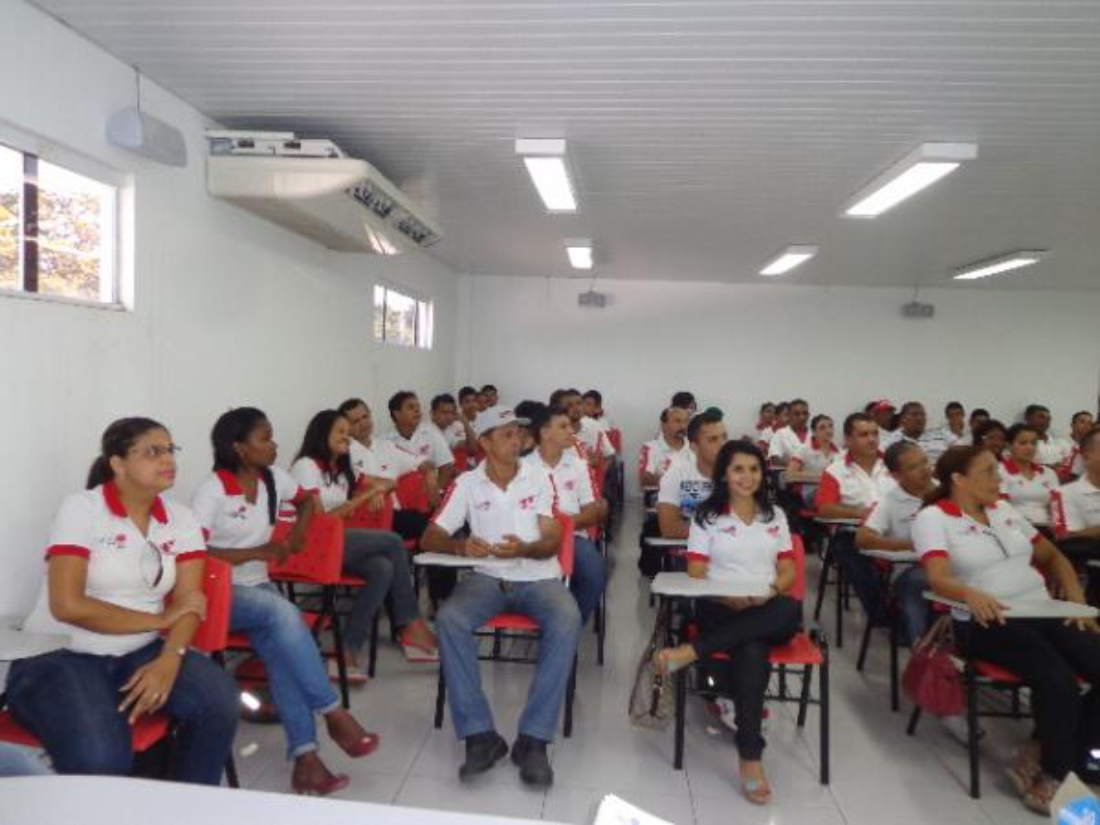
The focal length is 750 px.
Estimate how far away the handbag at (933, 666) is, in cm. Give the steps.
Edges: (941, 616), (954, 716)
Actual size ≈ 39.4 cm
Size in the image = √((954 − 941)² + (716 − 616)²) = 101 px
Depth = focal length × actual size / size in the image = 750 × 39.4 / 101 = 292.6 cm
